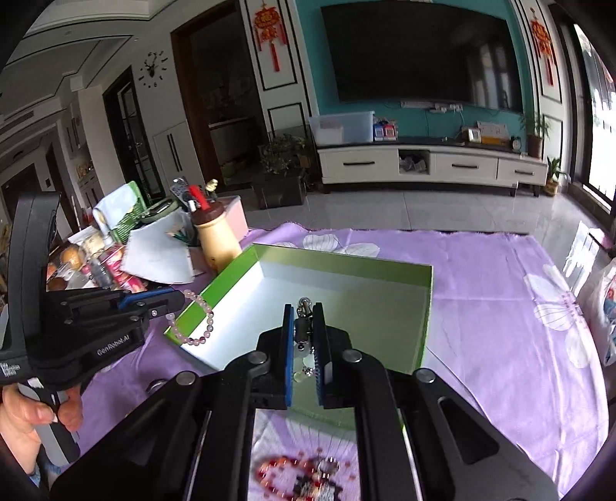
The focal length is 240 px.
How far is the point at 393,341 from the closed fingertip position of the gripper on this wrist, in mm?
189

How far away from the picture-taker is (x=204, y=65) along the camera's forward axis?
2872 millimetres

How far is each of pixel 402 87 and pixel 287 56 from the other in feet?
3.245

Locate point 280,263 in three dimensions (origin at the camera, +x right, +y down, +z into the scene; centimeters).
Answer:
(-3.8, 2.0, 37.6)

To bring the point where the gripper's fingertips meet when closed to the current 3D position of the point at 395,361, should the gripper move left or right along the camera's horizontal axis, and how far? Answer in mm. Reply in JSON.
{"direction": "right", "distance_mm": 104}

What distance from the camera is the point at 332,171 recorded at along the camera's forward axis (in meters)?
1.748

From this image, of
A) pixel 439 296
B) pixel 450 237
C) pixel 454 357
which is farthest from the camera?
pixel 450 237

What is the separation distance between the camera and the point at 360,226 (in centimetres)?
140.3

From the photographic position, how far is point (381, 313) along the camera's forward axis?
303mm

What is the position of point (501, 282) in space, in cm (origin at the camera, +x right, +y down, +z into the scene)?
(32.5, 5.3, 28.8)

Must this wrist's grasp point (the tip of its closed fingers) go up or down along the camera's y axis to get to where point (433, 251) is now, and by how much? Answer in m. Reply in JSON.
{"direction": "up", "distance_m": 0.034}

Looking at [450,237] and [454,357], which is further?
[450,237]

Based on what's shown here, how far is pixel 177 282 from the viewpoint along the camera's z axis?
1.283 ft

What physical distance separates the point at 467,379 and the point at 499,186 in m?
1.971

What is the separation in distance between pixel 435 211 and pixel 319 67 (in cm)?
147.5

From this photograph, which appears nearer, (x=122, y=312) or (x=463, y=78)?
(x=122, y=312)

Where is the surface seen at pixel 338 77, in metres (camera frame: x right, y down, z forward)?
(0.270, -1.380, 1.511)

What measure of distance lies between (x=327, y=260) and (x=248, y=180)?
2.661m

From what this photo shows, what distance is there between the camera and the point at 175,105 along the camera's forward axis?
78.85 inches

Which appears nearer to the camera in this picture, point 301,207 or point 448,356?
point 448,356

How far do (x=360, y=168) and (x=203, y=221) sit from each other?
1541mm

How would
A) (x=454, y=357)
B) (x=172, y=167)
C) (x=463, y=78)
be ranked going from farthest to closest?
(x=172, y=167)
(x=463, y=78)
(x=454, y=357)

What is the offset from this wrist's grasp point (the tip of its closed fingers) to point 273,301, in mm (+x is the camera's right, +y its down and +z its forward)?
(-50, 44, 233)

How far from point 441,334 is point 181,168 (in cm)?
299.3

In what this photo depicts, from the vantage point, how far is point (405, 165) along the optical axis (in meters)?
1.608

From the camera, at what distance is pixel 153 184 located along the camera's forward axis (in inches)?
123.17

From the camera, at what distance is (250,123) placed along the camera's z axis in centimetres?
340.8
